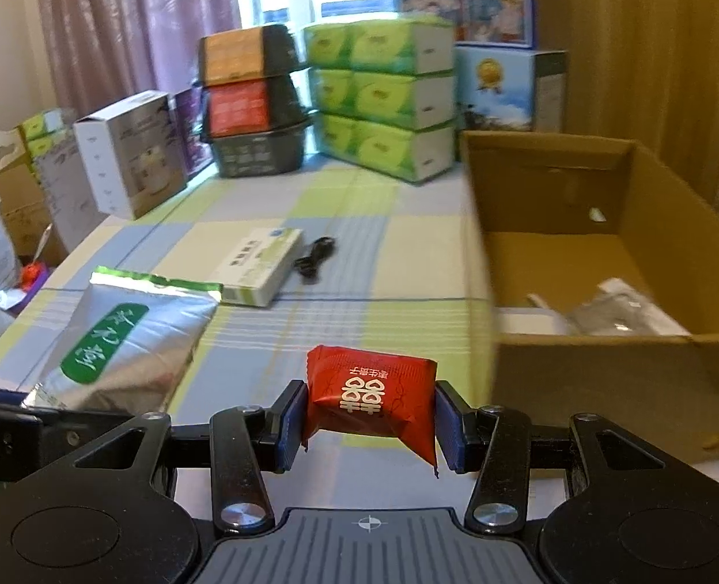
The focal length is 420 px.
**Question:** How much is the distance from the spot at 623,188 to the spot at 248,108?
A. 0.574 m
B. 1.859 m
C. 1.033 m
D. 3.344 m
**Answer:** A.

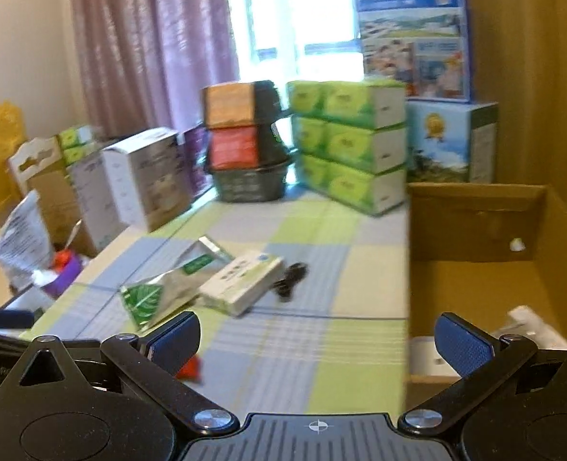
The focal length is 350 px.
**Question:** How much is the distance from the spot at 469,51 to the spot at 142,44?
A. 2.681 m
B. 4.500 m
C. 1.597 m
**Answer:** C.

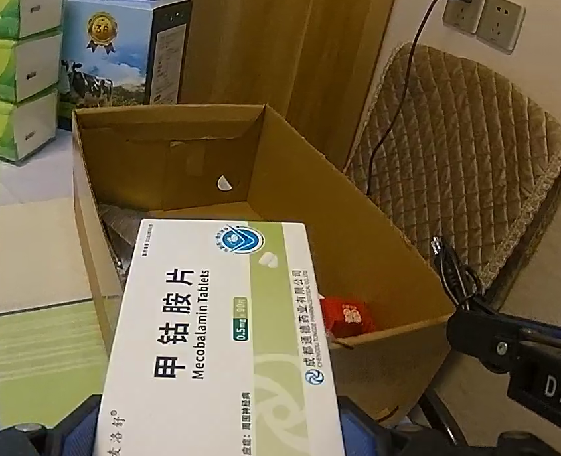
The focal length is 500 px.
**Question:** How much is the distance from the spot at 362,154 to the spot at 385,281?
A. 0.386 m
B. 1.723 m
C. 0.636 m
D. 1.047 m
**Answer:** C.

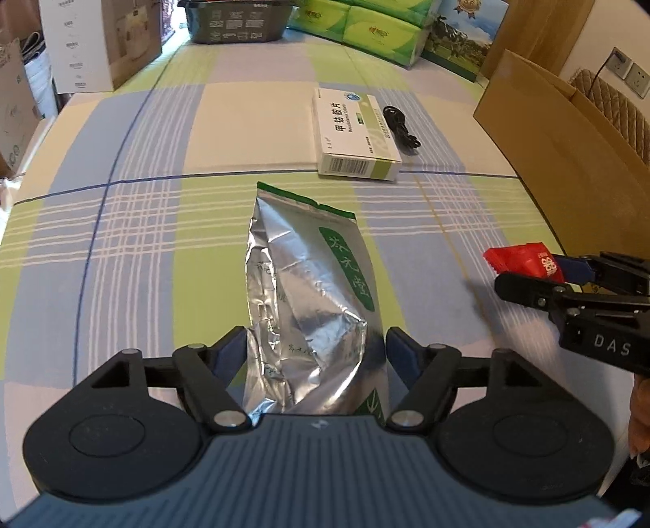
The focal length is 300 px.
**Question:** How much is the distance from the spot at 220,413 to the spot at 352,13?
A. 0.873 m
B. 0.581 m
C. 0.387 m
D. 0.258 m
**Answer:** B.

